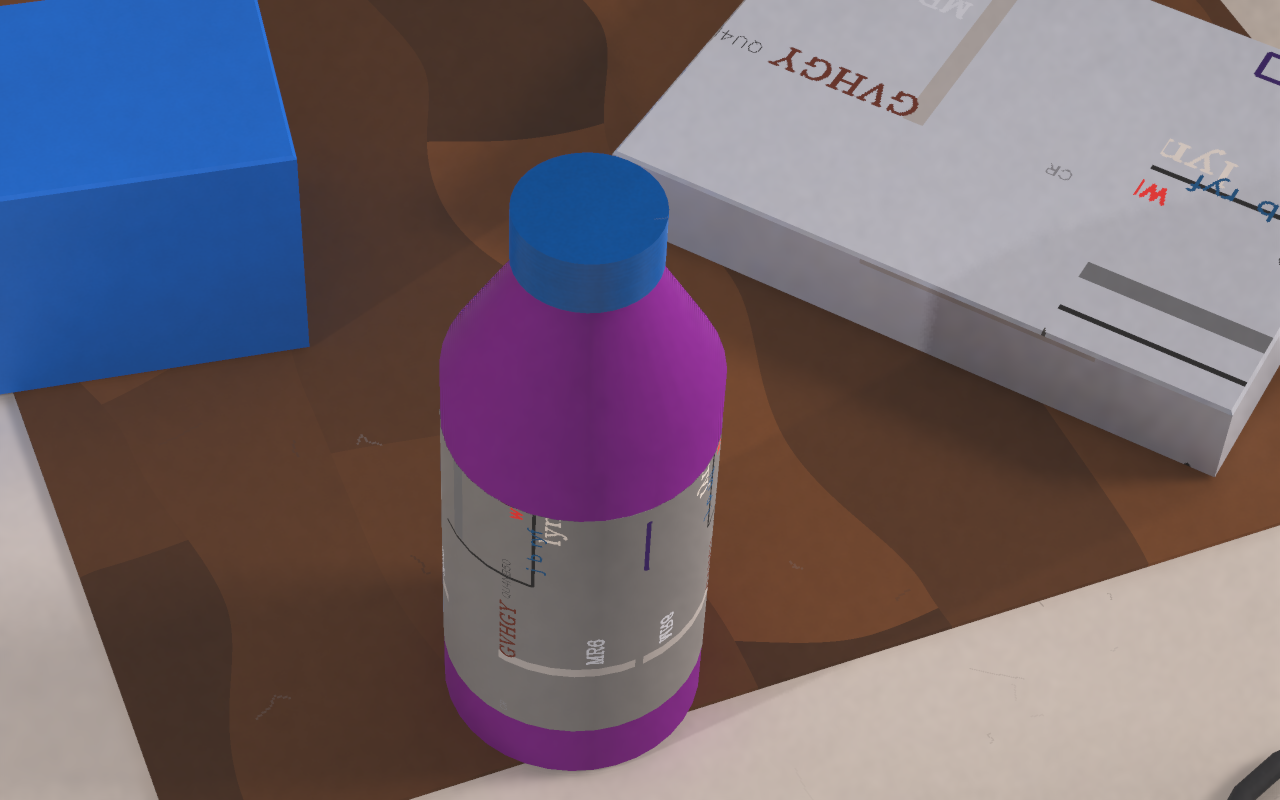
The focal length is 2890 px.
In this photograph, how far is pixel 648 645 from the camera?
603 millimetres

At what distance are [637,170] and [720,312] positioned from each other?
177mm

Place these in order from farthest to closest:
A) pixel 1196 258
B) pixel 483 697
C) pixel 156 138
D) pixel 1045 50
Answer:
pixel 1045 50 > pixel 1196 258 > pixel 156 138 > pixel 483 697

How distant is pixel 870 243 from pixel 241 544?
17.0cm

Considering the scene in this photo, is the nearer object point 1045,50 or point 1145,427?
point 1145,427

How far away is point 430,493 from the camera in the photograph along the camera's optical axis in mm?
680

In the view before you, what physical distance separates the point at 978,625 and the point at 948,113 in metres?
0.148

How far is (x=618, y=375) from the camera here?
0.549 meters

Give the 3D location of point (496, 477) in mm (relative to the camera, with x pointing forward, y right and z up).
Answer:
(564, -28, -15)

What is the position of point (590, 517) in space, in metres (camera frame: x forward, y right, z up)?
(0.565, -0.010, -0.023)

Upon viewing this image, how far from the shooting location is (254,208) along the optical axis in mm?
670

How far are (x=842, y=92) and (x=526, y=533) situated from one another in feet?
0.708

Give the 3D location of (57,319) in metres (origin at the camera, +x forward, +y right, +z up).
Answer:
(0.680, -0.137, 0.019)

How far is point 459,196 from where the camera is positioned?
2.451ft

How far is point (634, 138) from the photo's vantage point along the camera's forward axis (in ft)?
2.393

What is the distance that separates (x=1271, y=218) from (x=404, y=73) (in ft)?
0.762

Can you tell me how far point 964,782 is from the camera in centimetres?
63.3

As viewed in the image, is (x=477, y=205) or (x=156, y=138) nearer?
(x=156, y=138)

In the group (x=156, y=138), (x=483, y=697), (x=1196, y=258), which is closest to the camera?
(x=483, y=697)

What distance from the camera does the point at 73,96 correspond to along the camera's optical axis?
67.2cm

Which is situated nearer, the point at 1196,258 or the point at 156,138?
the point at 156,138

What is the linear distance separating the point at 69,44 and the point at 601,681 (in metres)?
0.207

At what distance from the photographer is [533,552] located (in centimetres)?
57.5
